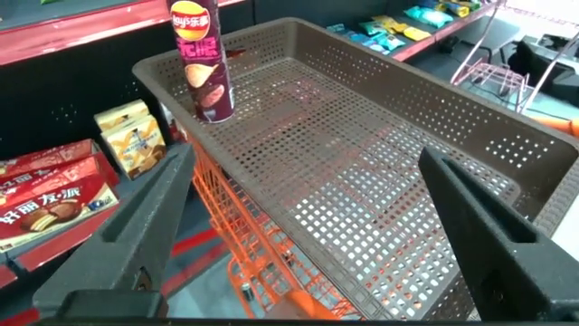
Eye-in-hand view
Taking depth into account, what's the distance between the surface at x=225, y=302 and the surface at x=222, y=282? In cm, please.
around 6.8 centimetres
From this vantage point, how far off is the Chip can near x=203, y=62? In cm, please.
around 40.1 centimetres
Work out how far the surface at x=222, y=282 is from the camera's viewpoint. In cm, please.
around 106.8 centimetres
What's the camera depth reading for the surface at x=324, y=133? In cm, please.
around 47.0 centimetres
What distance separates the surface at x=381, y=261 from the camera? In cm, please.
around 33.1 centimetres
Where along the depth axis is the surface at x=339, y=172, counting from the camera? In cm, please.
around 42.0 centimetres
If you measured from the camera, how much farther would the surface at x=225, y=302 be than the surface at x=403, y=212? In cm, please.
around 66.3 centimetres
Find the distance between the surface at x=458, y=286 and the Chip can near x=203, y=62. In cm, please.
around 40.0 centimetres
